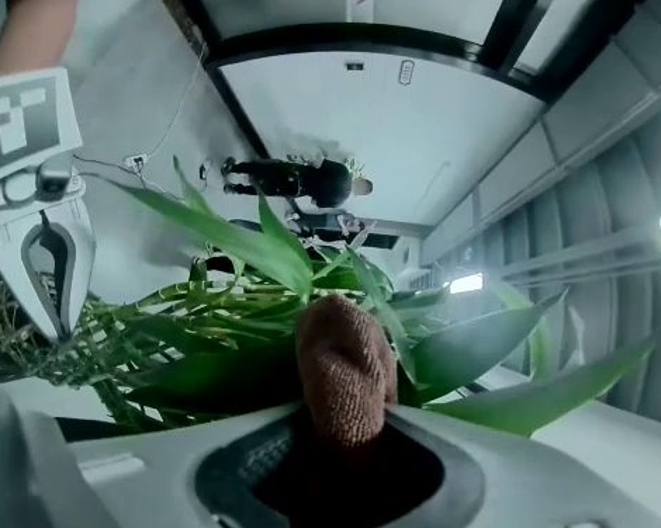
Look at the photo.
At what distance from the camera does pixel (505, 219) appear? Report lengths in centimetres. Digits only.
225
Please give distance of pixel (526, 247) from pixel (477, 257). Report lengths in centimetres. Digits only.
97
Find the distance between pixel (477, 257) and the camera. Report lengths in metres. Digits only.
2.80
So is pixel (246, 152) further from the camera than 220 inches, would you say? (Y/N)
N
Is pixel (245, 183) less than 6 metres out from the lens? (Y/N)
Y
